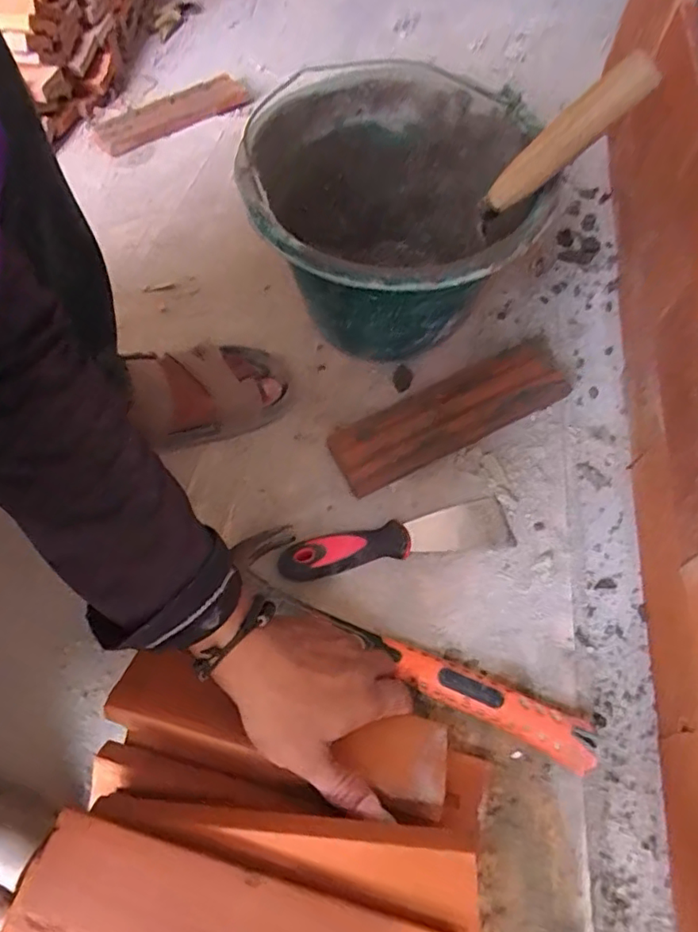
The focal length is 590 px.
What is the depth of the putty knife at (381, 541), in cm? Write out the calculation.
Opposite edges: (276, 561), (507, 520)
Real size across the view ≈ 20.0 cm
Size in pixels = sqrt((507 - 276)^2 + (561 - 520)^2) = 235 px
Depth = focal length * real size / size in pixels = 590 * 20.0 / 235 = 50.2 cm
